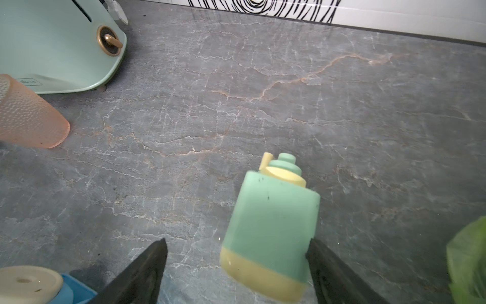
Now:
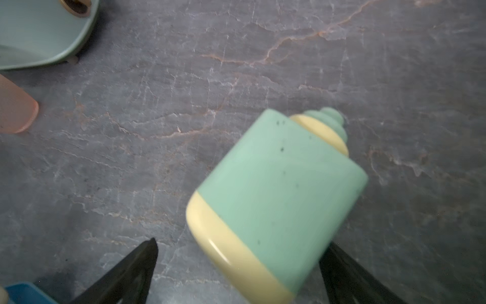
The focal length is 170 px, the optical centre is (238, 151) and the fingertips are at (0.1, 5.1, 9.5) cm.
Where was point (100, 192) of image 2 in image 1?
[127, 199]
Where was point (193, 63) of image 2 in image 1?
[204, 97]
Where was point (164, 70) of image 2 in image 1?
[181, 101]
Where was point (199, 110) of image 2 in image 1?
[210, 134]
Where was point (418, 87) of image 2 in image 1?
[370, 123]
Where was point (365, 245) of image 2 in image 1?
[333, 236]
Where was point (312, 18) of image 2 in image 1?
[297, 67]
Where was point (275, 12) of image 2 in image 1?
[269, 61]
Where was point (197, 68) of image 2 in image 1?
[208, 101]
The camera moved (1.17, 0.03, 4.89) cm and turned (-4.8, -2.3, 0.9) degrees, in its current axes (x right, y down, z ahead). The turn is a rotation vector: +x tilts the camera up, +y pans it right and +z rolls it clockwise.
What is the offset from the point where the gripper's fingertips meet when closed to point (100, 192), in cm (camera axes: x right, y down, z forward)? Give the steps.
In image 1: (127, 199)
Lens distortion: small
With the camera's turn undone = (127, 199) rotated by (4.8, 2.3, -0.9) degrees = (139, 185)
Shift in x = 139 - 100 = 39 px
Pixels from centre = 139 - 238 = -99 px
Depth = (focal length · move right - pixels from centre · move ahead) / shift = (170 · 1.17 - (-99) · 4.89) / 39 = (198.9 - (-484.11)) / 39 = 683.01 / 39 = 17.5 cm
Right of the camera ≈ -14.2 cm
Down from the camera ≈ 4.0 cm
From the fingertips = (right, down, depth) - fingertips = (-14.2, 4.0, 17.5) - (0.1, 5.1, 9.5) = (-14.3, -1.1, 8.0) cm
Would the fingertips close on that exact spot? no
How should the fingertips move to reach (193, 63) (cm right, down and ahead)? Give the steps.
In image 1: (204, 97)
Lens distortion: small, but non-square pixels can throw off triangulation
Depth ≈ 20.3 cm
Right of the camera ≈ -5.4 cm
Down from the camera ≈ -9.8 cm
From the fingertips = (right, down, depth) - fingertips = (-5.4, -9.8, 20.3) - (0.1, 5.1, 9.5) = (-5.5, -14.9, 10.8) cm
Would the fingertips close on that exact spot? no
